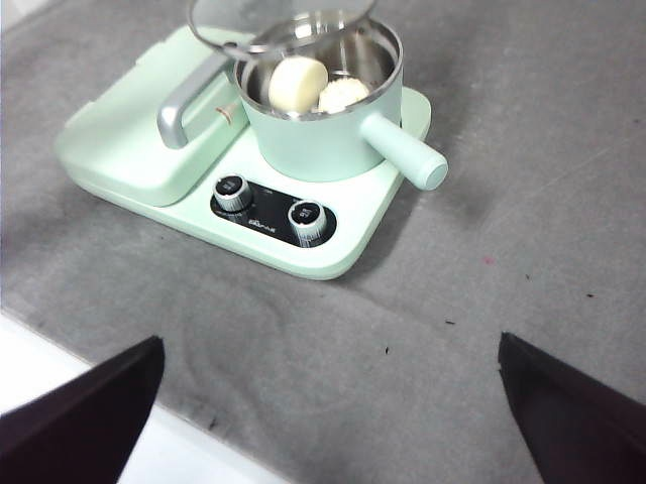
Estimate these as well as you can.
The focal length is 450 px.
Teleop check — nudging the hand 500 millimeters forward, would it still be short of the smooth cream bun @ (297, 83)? No
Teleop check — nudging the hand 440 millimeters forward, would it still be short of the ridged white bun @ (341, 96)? No
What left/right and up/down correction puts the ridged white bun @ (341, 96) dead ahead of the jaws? Right by 10 millimeters, then up by 44 millimeters
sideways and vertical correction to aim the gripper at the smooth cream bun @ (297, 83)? Left by 33 millimeters, then up by 55 millimeters
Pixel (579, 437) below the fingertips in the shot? Yes
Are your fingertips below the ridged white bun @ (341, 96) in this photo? Yes
